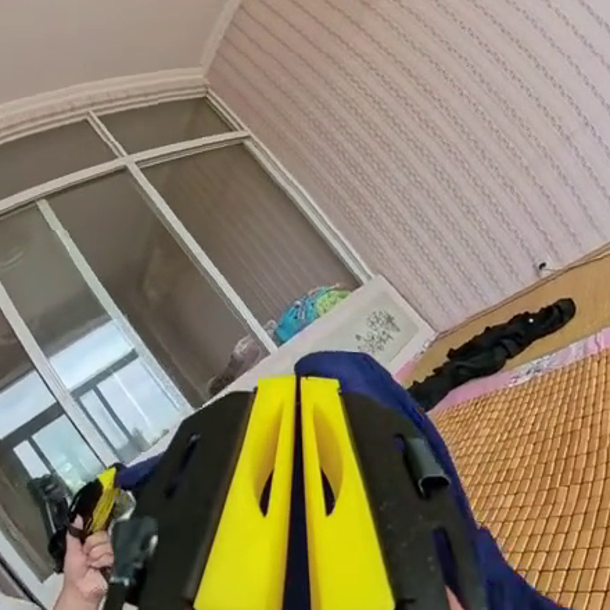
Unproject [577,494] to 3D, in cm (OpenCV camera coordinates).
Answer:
(49.4, 31.3, 53.3)

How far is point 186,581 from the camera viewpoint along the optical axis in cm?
5.3

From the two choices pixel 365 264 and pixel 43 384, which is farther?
pixel 365 264

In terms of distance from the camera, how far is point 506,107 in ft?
5.111

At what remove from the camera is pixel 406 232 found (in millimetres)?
2237

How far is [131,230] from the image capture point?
75.07 inches

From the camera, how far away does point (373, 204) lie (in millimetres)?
2292

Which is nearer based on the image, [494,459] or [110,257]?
[494,459]

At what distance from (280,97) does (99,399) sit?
204.5 centimetres

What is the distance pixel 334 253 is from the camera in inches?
101.73

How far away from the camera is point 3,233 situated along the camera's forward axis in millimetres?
1522

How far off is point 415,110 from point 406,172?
1.134 feet

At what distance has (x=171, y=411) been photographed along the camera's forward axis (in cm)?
166.5

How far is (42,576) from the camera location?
111.8cm

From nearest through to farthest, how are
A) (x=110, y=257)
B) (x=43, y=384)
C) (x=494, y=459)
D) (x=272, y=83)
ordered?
(x=494, y=459), (x=43, y=384), (x=110, y=257), (x=272, y=83)

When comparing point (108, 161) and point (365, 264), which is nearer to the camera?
point (108, 161)

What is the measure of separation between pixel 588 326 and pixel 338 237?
1.707 meters

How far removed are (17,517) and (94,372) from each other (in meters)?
0.735

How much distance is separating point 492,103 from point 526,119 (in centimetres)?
17.1

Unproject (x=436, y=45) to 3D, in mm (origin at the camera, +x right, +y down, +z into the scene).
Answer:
(621, -1272, 1619)

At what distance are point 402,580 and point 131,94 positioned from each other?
2.750m

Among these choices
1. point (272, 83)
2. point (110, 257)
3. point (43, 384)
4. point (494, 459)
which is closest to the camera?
point (494, 459)

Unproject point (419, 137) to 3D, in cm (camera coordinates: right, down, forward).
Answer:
(59.4, -89.0, 192.5)
